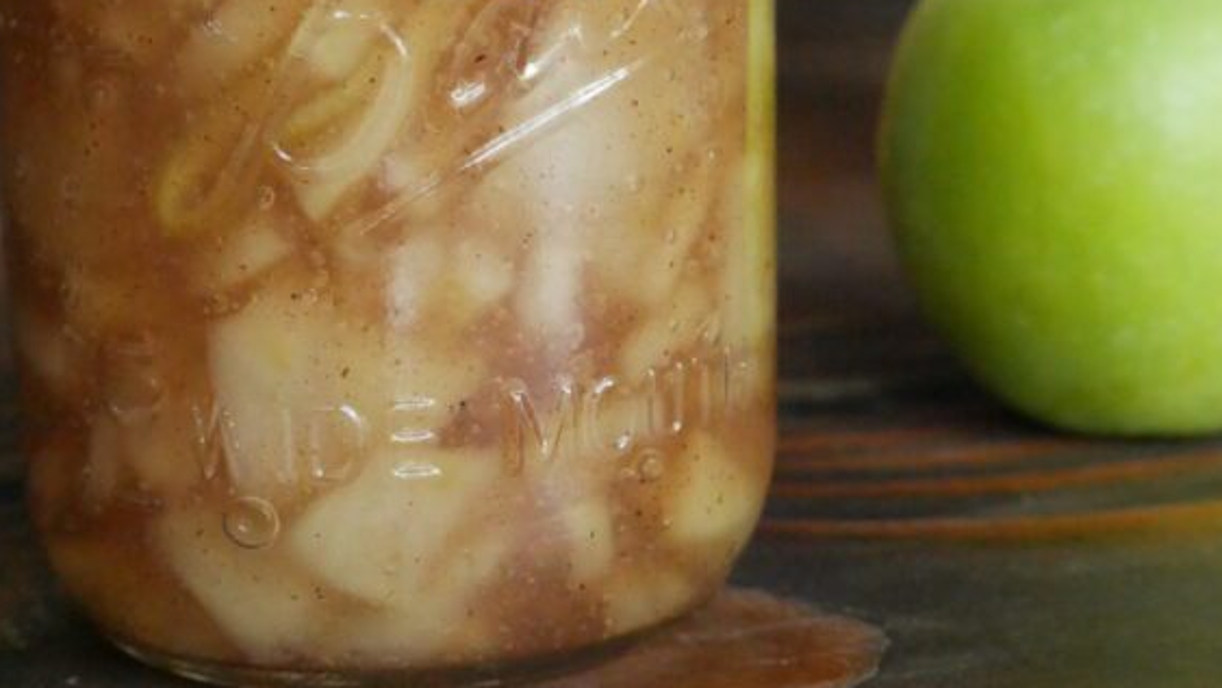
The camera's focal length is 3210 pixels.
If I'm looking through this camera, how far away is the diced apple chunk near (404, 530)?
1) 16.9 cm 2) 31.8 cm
2
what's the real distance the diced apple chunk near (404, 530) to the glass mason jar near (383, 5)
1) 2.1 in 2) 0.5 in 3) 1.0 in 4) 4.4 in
1
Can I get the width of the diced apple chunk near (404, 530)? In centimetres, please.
1.9 cm
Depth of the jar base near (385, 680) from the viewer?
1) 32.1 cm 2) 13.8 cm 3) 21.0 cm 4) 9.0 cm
1
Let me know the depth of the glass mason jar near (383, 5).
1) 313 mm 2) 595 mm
1
